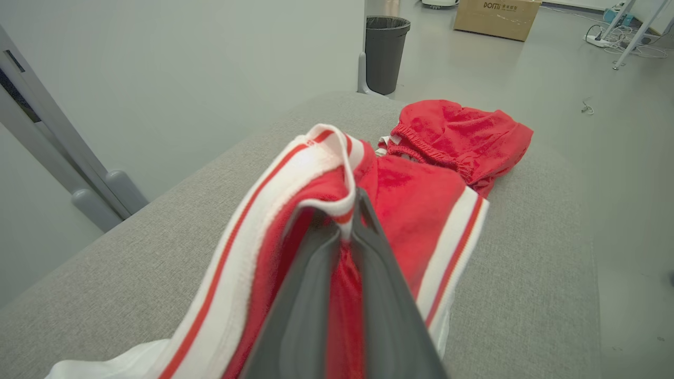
Question: Find a cardboard box and give the pixel.
Answer: (498, 18)

Question: Guess how far the bunched red garment @ (463, 132) is from the lens. I need it in mm.
Answer: 349 millimeters.

Question: does the dark waste bin sit closer to the lens than the spot at (139, 81) does
(Y/N)
Answer: N

Question: camera to the spot at (342, 60) distance pls
I need it in mm.
Answer: I'd say 1044 millimeters.

